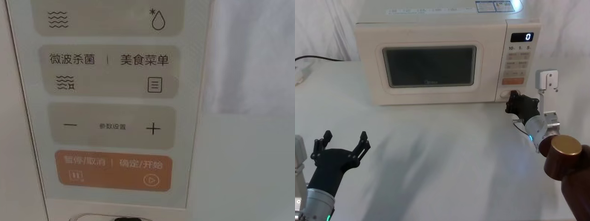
Please report the distance between the lens and the surface at (169, 93). Answer in cm.
Answer:
Roughly 12.7 cm.
farther from camera: the surface at (120, 119) or the surface at (274, 66)?
Answer:
The surface at (274, 66).
Check whether the distance from the camera to the surface at (5, 42) is below 5 cm.
Answer:
No.
In the actual world, the surface at (189, 179) is how far from the surface at (5, 96)? Answer in cm.
Answer:
Roughly 9.8 cm.
distance camera the surface at (90, 85)
Answer in cm.
Answer:
Roughly 12.6 cm.
Depth of the surface at (189, 179) from the viewer? Answer in cm.
Answer:
Roughly 14.8 cm.
